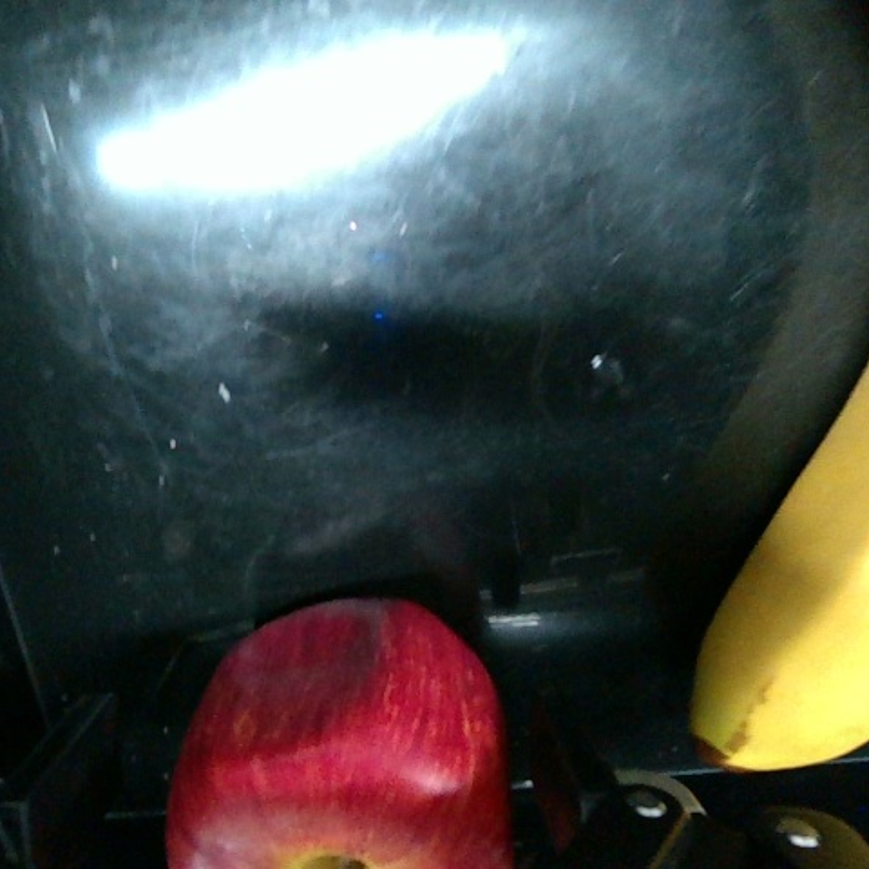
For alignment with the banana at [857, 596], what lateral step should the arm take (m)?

right 0.101

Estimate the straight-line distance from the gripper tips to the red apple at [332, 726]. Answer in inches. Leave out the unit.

1.9

